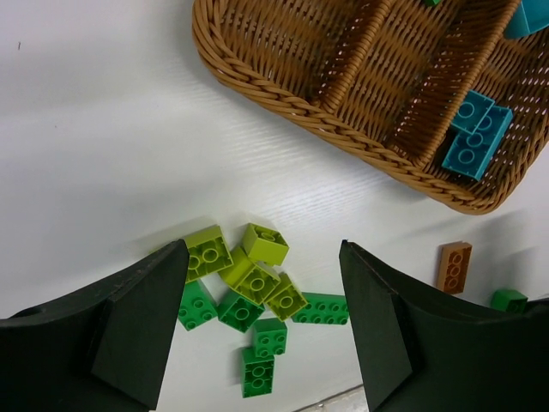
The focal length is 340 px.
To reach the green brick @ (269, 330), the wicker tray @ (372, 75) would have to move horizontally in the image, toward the left.
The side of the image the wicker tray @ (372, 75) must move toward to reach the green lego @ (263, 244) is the left.
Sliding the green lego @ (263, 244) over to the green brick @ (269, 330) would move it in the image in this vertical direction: down.
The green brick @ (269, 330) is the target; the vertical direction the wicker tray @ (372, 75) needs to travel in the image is down.
